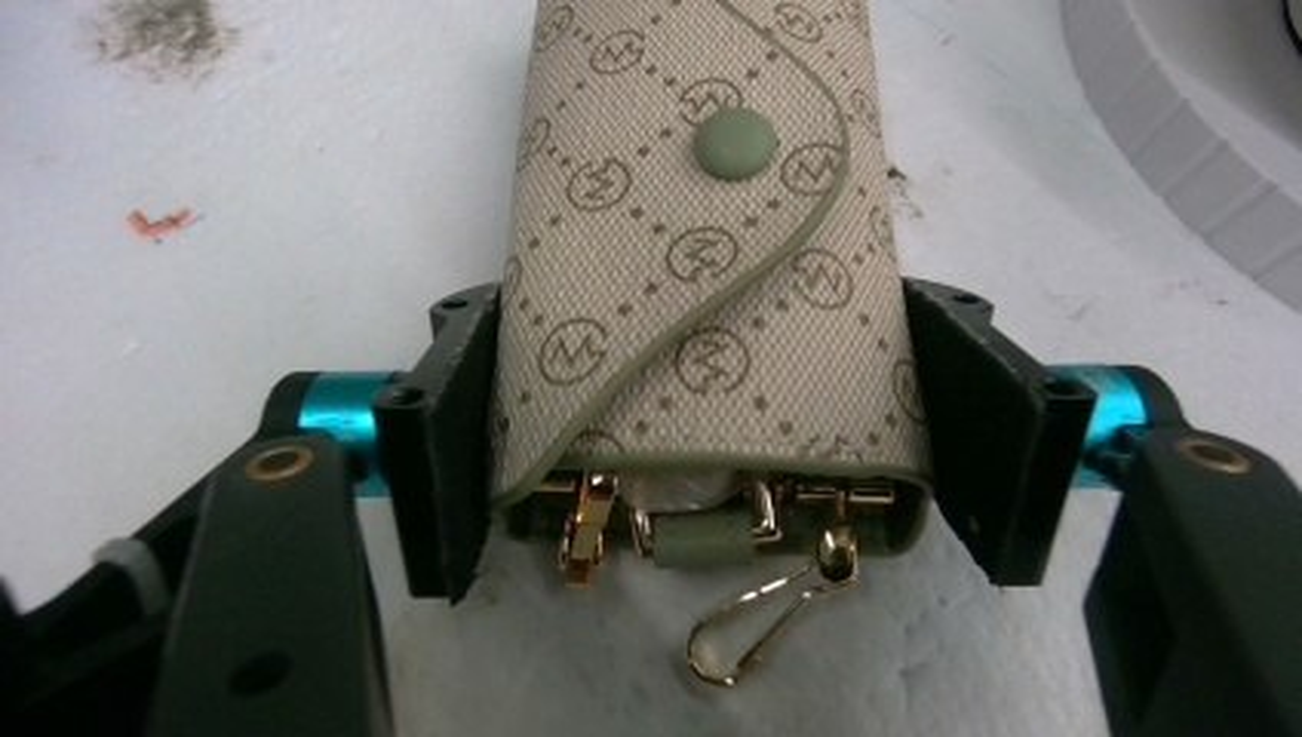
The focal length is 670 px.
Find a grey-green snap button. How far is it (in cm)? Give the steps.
Location: (735, 145)
Edge pixels: (692, 144), (778, 144)
Span in the image = 778 - 692 = 86 px
True span ≈ 1.0 cm
Depth = focal length × true span / span in the image = 670 × 1.0 / 86 = 7.8 cm
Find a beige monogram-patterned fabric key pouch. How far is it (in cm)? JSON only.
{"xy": [707, 262], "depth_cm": 7.5}
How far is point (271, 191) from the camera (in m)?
0.12
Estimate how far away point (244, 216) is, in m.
0.12
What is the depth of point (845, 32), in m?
0.10
